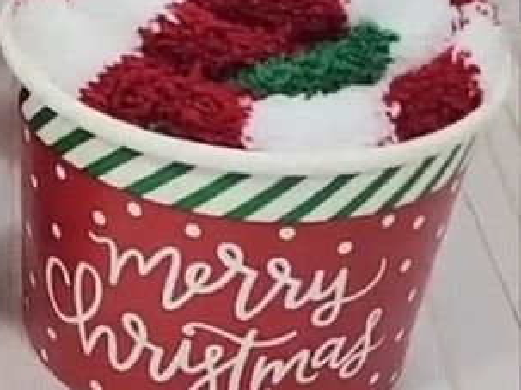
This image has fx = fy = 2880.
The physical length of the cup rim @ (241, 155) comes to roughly 85 mm.
